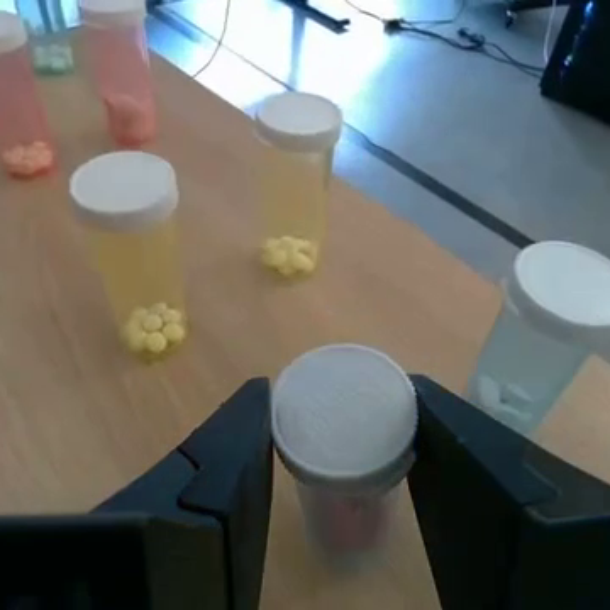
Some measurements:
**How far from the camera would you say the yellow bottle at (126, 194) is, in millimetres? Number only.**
135

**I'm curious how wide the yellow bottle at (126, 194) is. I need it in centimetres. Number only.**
2.4

